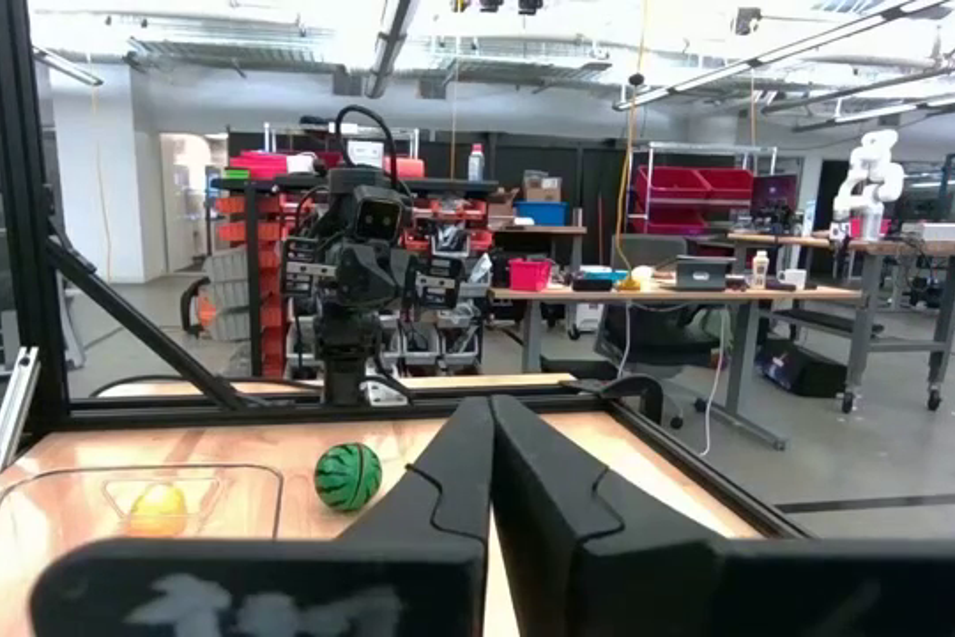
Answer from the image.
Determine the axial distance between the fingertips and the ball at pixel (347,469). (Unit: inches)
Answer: The ball at pixel (347,469) is 13.8 in ahead.
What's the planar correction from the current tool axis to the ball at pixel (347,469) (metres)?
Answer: Go 0.088 m to the left and 0.257 m down.
